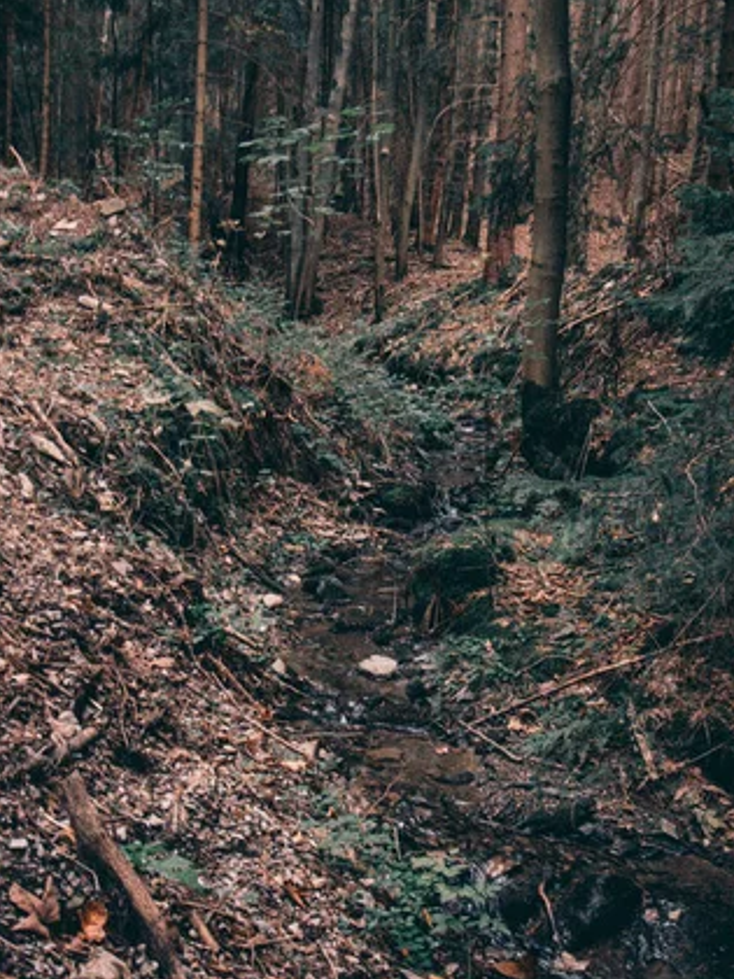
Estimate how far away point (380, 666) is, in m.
6.32
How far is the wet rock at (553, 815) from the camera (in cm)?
484.0
